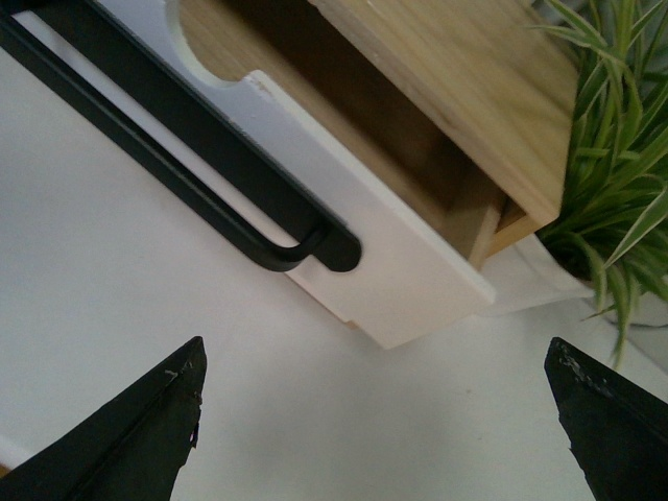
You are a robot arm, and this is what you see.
The approach depth from the fingertips to the protruding drawer at (402, 277) is about 8.6 centimetres.
The sideways correction needed to align the end effector with the protruding drawer at (402, 277) is 2.3 centimetres to the right.
